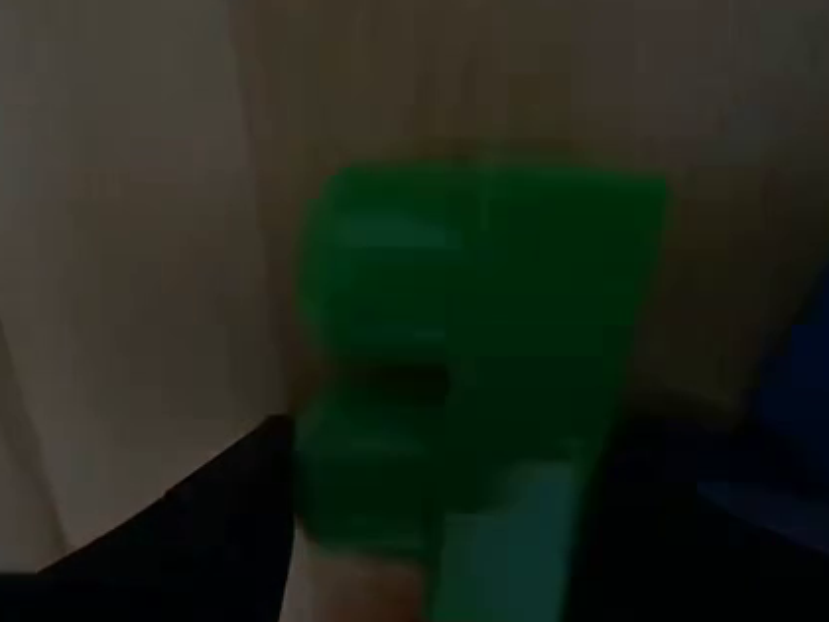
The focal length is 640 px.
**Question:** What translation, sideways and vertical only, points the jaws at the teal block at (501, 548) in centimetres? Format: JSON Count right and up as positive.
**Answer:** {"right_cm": 1.0, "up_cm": -0.1}

